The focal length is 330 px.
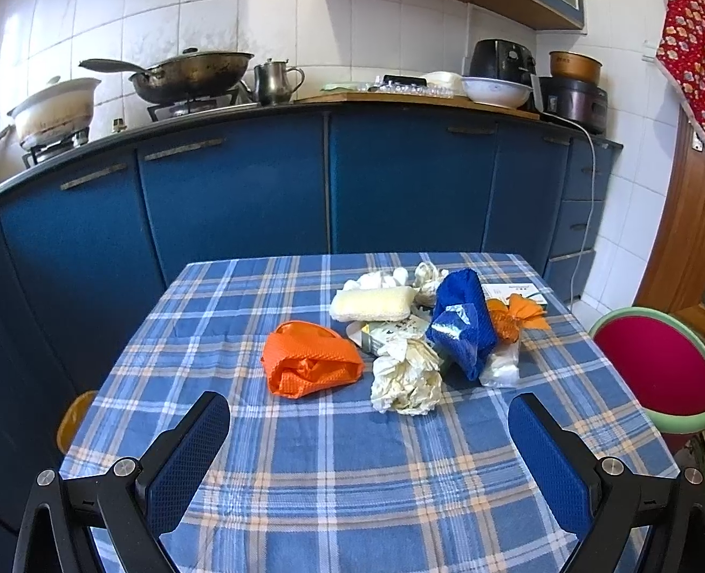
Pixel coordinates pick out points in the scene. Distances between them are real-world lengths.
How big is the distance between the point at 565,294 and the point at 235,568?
154.0 centimetres

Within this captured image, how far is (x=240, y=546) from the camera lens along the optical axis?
6.36 inches

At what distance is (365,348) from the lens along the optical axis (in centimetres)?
32.6

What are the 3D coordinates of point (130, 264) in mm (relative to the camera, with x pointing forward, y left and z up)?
(577, 461, 50)

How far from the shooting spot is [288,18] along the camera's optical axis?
83.7cm

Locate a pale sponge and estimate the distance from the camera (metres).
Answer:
(374, 303), 0.320 metres

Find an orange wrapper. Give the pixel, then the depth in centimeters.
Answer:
(514,315), 28.8 centimeters

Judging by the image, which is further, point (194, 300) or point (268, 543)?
point (194, 300)

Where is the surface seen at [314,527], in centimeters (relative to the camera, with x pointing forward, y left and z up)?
(17.8, 2.8, -15.9)

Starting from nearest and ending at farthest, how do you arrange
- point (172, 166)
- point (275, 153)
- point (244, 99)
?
1. point (172, 166)
2. point (275, 153)
3. point (244, 99)

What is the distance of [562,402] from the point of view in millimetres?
250

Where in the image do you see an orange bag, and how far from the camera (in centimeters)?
(310, 359), 27.7 centimeters

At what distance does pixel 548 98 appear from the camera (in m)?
0.976

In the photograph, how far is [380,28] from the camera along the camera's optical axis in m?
0.952

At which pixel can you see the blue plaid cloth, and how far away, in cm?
(326, 496), 19.9 cm

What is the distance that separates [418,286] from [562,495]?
32.8cm

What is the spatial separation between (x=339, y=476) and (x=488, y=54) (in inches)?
49.65

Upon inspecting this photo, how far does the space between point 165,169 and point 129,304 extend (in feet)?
0.990

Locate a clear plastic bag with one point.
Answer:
(501, 369)

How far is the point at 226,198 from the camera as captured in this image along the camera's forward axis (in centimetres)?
61.0

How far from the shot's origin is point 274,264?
1.665ft

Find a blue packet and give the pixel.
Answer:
[460, 326]

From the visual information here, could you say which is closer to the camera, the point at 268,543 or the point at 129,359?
the point at 268,543
